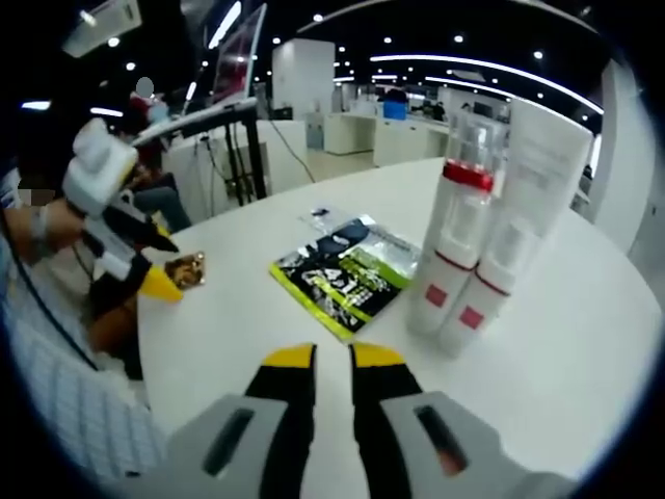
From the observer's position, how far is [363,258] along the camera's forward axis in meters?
0.246

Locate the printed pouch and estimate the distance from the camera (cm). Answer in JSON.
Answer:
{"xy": [343, 272], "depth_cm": 22.6}

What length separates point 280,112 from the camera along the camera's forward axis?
3.269 meters

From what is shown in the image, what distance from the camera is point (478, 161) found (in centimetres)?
11.0

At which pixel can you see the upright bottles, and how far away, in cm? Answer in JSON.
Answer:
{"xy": [473, 244], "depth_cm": 10.5}

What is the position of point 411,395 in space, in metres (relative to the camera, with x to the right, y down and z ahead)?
(0.028, 0.054, 0.062)

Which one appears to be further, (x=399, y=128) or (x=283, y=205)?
(x=399, y=128)

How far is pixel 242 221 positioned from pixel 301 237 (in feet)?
0.357

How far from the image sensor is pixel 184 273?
0.719ft

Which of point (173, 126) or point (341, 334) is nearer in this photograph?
point (341, 334)

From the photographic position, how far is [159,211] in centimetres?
100.6

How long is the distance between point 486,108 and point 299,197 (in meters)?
5.271

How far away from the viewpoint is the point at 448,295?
125mm

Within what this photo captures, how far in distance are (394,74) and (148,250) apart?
6.039m

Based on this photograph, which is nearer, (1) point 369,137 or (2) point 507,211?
(2) point 507,211

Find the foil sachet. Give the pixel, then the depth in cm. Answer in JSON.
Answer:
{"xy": [186, 271], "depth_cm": 22.2}

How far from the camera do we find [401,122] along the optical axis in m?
2.154

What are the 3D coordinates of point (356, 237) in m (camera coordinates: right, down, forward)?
(0.030, -0.013, 0.276)

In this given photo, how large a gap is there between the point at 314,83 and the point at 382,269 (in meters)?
4.135

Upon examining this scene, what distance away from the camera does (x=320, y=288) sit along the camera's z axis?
0.210 m
